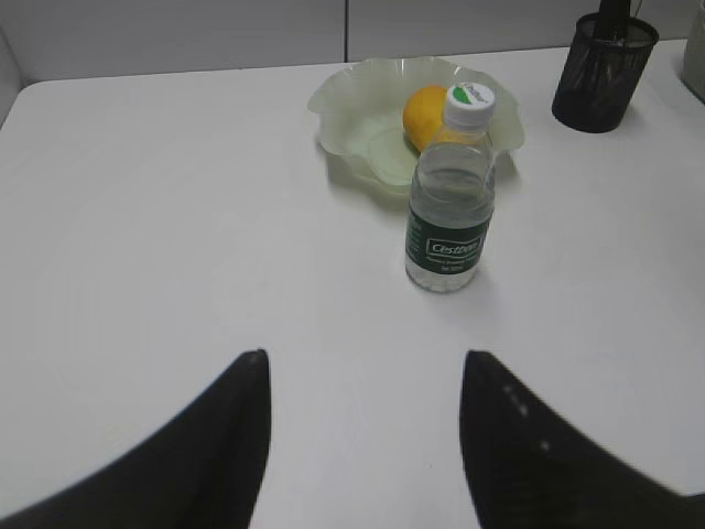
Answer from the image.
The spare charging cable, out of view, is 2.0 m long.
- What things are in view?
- A clear bottle with a dark green label, a pale wavy-edged bowl holding a round orange-yellow object, a black mesh cup, a white table and two dark gripper fingers.
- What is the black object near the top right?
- It is a black mesh cup with something dark standing in it.
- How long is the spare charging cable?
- 2.0 m
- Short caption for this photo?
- Water bottle on a white table
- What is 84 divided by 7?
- 12
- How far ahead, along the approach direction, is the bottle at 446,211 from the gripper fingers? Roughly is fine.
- Approx. 0.26 m
